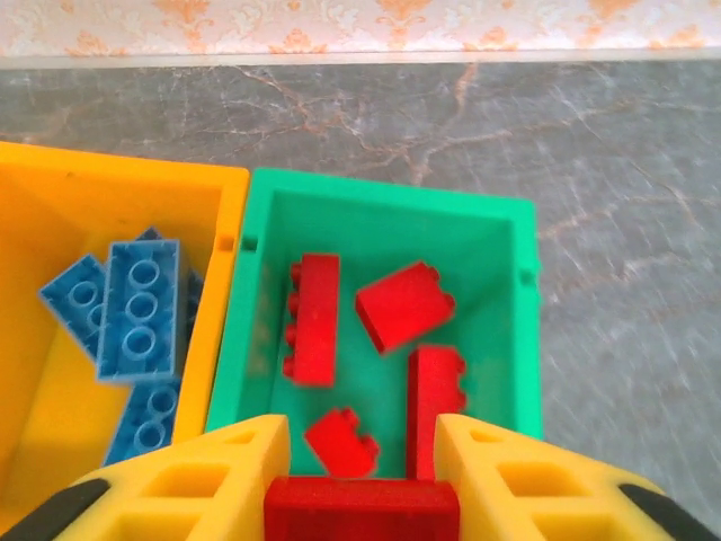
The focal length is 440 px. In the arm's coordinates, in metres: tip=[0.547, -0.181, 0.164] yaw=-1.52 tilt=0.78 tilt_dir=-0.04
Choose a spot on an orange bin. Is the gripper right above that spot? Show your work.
Orange bin: at (114, 171)
Going straight down, the gripper lands at: (342, 429)
Error right in the picture ≈ -0.098 m
Error up in the picture ≈ 0.103 m
Picture right, in the arm's axes = (cos(yaw), sin(yaw)) = (cos(-1.52), sin(-1.52)) = (0.051, -0.999)
Picture up, in the arm's axes = (-sin(yaw), cos(yaw)) = (0.999, 0.051)
Move = error right × picture right + error up × picture up = -0.098 × (0.051, -0.999) + 0.103 × (0.999, 0.051) = (0.098, 0.103) m
Goal = tip + move = (0.547, -0.181) + (0.098, 0.103) = (0.645, -0.078) m
Length of the move = √(0.098² + 0.103²) = 0.142 m
Lined up (within 0.02 m)? 0.142 ≥ 0.02, so no
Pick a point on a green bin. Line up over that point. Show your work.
Green bin: at (390, 187)
Going straight down, the gripper lands at: (342, 429)
Error right in the picture ≈ 0.019 m
Error up in the picture ≈ 0.096 m
Picture right, in the arm's axes = (cos(yaw), sin(yaw)) = (cos(-1.52), sin(-1.52)) = (0.051, -0.999)
Picture up, in the arm's axes = (-sin(yaw), cos(yaw)) = (0.999, 0.051)
Move = error right × picture right + error up × picture up = 0.019 × (0.051, -0.999) + 0.096 × (0.999, 0.051) = (0.097, -0.014) m
Goal = tip + move = (0.547, -0.181) + (0.097, -0.014) = (0.644, -0.195) m
Length of the move = √(0.097² + (-0.014)²) = 0.098 m
Lined up before moving (within 0.02 m)? 0.098 ≥ 0.02, so no
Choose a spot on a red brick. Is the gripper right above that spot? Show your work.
Red brick: at (361, 511)
Going straight down, the gripper lands at: (342, 429)
Error right in the picture ≈ -0.002 m
Error up in the picture ≈ -0.011 m
Picture right, in the arm's axes = (cos(yaw), sin(yaw)) = (cos(-1.52), sin(-1.52)) = (0.051, -0.999)
Picture up, in the arm's axes = (-sin(yaw), cos(yaw)) = (0.999, 0.051)
Move = error right × picture right + error up × picture up = -0.002 × (0.051, -0.999) + (-0.011) × (0.999, 0.051) = (-0.011, 0.001) m
Goal = tip + move = (0.547, -0.181) + (-0.011, 0.001) = (0.536, -0.180) m
Length of the move = √((-0.011)² + 0.001²) = 0.011 m
Lined up (within 0.02 m)? 0.011 < 0.02, so yes
